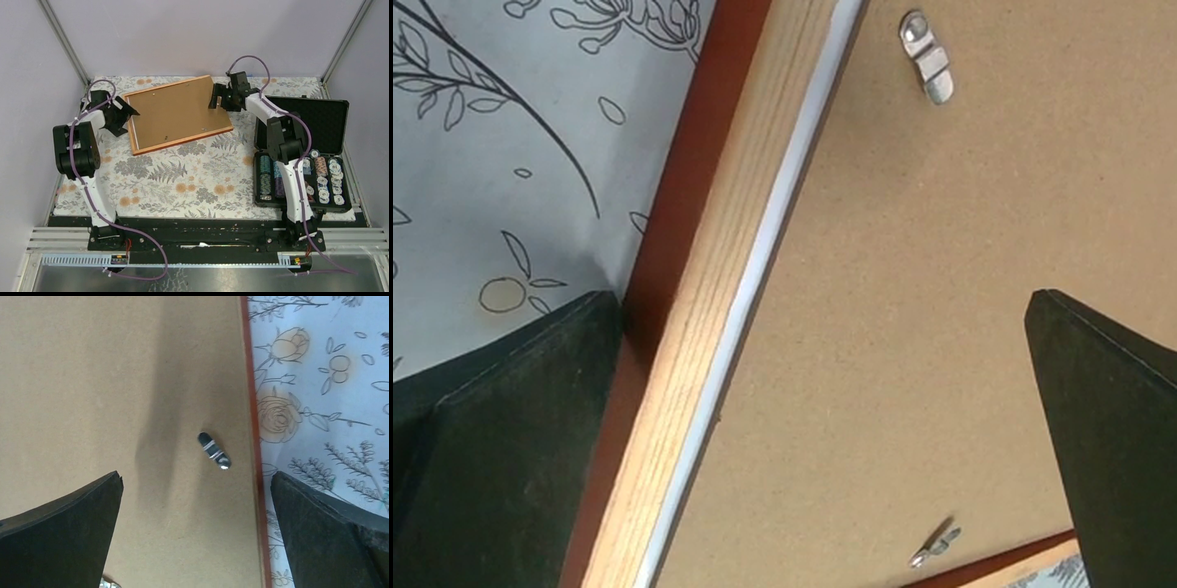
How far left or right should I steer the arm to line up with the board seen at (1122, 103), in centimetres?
right 9.0 cm
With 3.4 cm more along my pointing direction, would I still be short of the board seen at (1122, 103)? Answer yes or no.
yes
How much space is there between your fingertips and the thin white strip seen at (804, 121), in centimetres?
3.7 cm
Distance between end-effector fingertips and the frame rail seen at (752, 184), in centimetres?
2.8 cm
